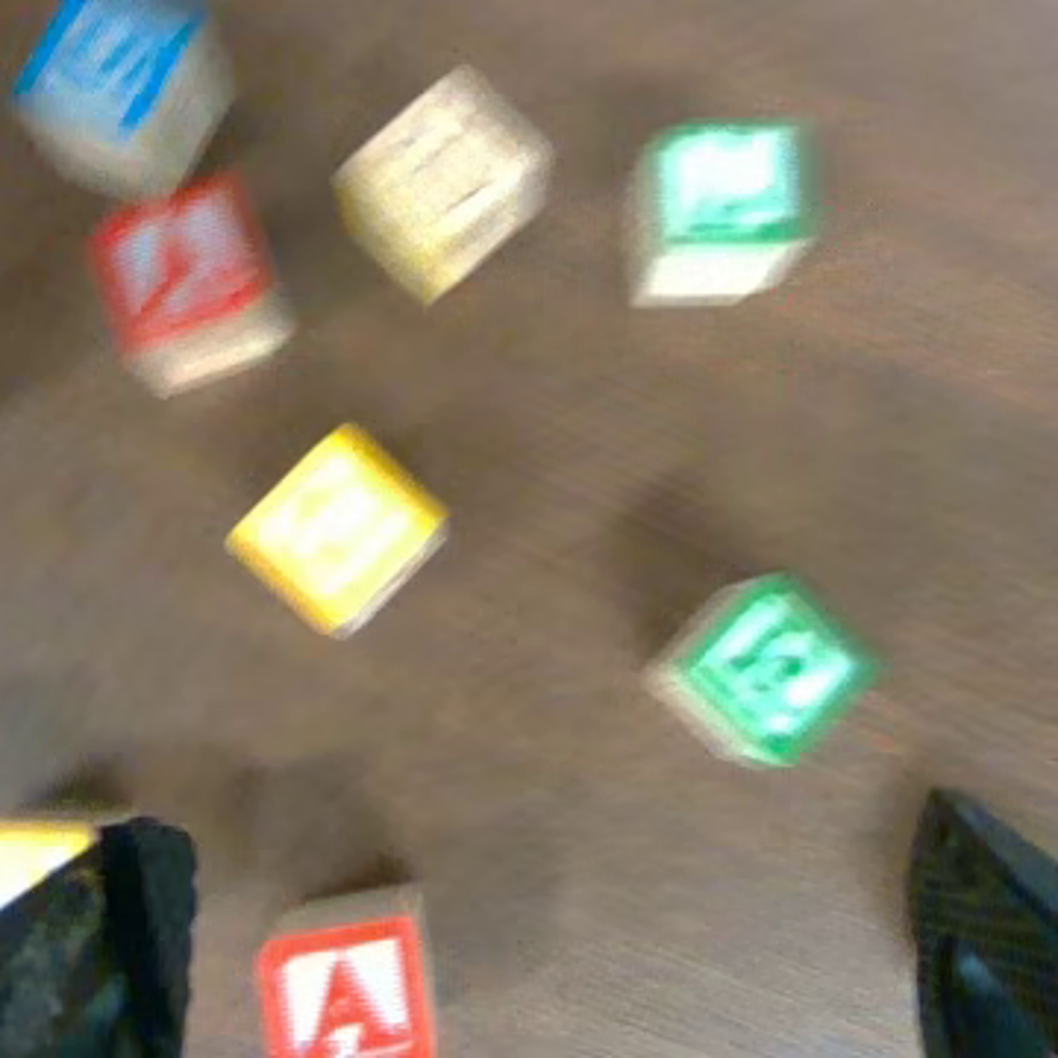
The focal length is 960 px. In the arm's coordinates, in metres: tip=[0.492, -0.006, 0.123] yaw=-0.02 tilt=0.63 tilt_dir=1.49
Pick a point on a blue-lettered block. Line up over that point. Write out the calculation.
Blue-lettered block: at (121, 89)
Spot straight below the gripper: (486, 770)
Offset right in the image: about -0.089 m
Offset up in the image: about 0.155 m
Image right, in the arm's axes = (cos(yaw), sin(yaw)) = (cos(-0.02), sin(-0.02)) = (1.000, -0.020)
Image up, in the arm's axes = (-sin(yaw), cos(yaw)) = (0.020, 1.000)
Move = offset right * image right + offset up * image up = -0.089 * (1.000, -0.020) + 0.155 * (0.020, 1.000) = (-0.086, 0.157) m
Target = tip + move = (0.492, -0.006) + (-0.086, 0.157) = (0.406, 0.151) m
Length of the move = sqrt((-0.086)^2 + 0.157^2) = 0.179 m
Lined up before moving (within 0.02 m)? 0.179 >= 0.02, so no
